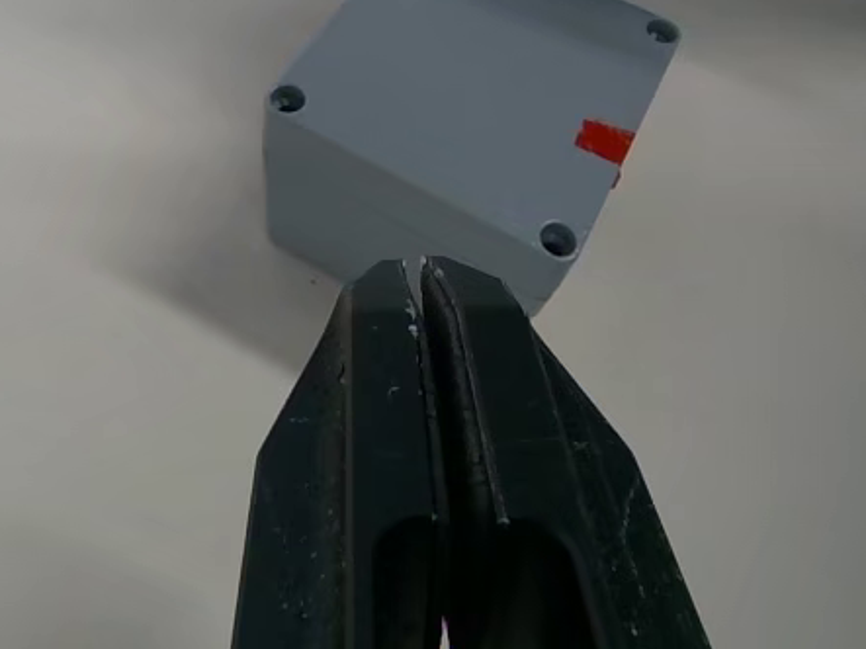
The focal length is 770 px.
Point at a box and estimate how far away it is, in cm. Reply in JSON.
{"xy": [468, 126], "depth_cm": 15.9}
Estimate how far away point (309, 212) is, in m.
0.178
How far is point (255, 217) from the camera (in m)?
0.206
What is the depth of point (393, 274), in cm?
8.6
